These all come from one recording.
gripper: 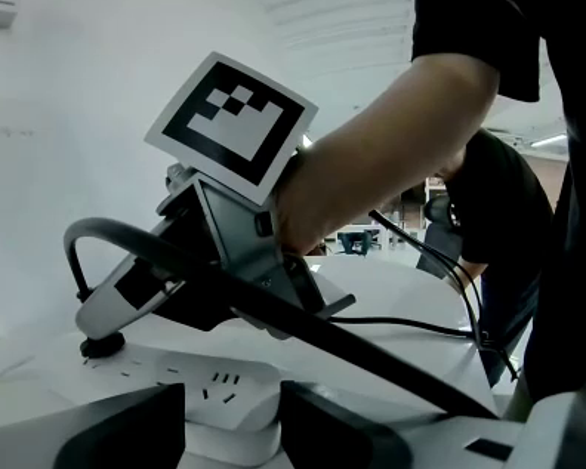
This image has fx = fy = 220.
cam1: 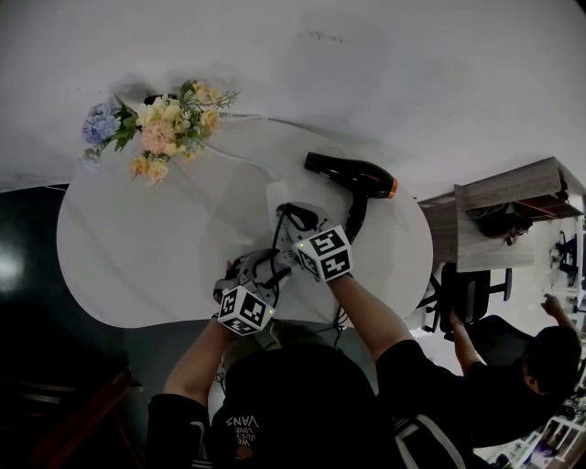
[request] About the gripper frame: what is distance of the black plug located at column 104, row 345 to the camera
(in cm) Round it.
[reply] ~11 centimeters
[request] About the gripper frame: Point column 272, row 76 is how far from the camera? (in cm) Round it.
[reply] ~164 centimeters
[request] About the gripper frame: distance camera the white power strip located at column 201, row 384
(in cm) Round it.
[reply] ~10 centimeters
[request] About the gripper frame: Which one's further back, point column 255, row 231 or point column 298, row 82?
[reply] Point column 298, row 82
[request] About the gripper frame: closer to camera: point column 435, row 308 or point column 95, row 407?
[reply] Point column 95, row 407
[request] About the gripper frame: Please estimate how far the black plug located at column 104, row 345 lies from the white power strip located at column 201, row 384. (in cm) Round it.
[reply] ~8 centimeters
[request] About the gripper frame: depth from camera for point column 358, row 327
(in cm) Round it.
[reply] ~23 centimeters
